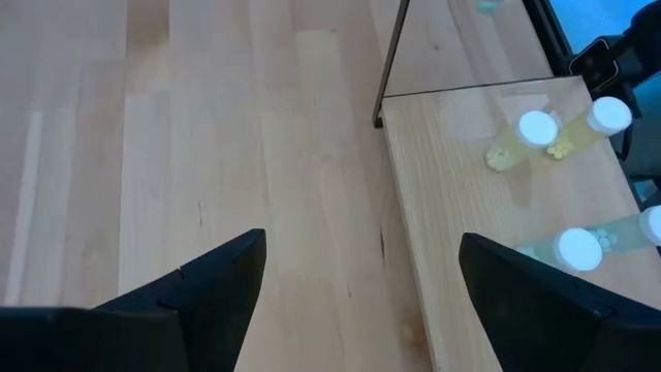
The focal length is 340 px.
(1) How far does the cap at pixel x=609, y=117 sit to either side of the jaws?
[a] right: 184 millimetres [b] left: 184 millimetres
Solution: a
(2) Please say distance from gripper finger tip until the bottle at pixel x=522, y=144.
[a] 183 millimetres [b] 84 millimetres
Solution: a
(3) How much more forward travel do the fingers need to be level with the cap at pixel x=609, y=117?
[a] 89 millimetres [b] 141 millimetres [c] 348 millimetres [d] 221 millimetres
Solution: b
(4) Figure out if the end effector must move up or down in its own image frame to point at the cap at pixel x=609, y=117.
[a] up [b] down
Solution: a
